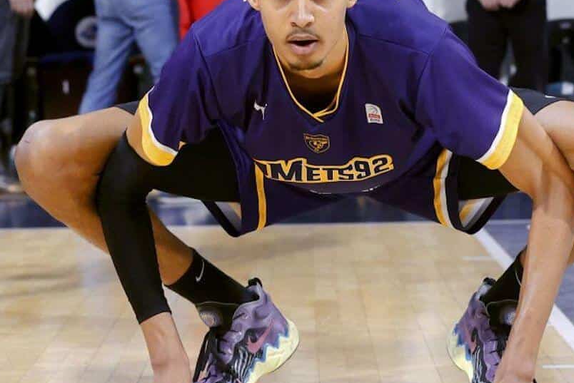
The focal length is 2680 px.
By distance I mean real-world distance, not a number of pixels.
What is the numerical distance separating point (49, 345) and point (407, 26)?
259cm

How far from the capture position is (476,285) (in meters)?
9.35

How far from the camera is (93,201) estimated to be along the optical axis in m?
6.37

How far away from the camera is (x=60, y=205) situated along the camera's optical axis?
6420 mm

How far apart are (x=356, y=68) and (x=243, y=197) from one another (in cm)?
104

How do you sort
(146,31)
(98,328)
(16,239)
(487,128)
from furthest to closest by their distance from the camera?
(146,31) > (16,239) > (98,328) > (487,128)

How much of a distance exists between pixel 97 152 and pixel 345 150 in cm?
68

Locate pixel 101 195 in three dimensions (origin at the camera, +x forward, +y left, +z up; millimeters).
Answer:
(6180, 427, -8)

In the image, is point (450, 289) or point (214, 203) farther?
point (450, 289)

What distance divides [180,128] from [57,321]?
2.92 m

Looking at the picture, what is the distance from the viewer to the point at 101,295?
9311 mm

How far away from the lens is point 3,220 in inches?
525

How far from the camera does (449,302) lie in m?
8.85

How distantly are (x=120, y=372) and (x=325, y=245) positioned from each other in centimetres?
418

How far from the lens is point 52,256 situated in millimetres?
11051

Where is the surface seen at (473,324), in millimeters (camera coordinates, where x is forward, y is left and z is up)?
(6636, -463, -331)

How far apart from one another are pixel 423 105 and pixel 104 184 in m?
0.95

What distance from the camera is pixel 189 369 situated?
5.99 meters

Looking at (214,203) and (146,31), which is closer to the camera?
(214,203)

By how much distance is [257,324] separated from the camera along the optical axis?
6.72 m

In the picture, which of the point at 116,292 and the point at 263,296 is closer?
the point at 263,296

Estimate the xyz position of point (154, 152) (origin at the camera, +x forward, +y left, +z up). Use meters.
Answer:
(5.82, 0.29, 0.08)

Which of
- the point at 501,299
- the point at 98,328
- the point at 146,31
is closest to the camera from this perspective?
the point at 501,299
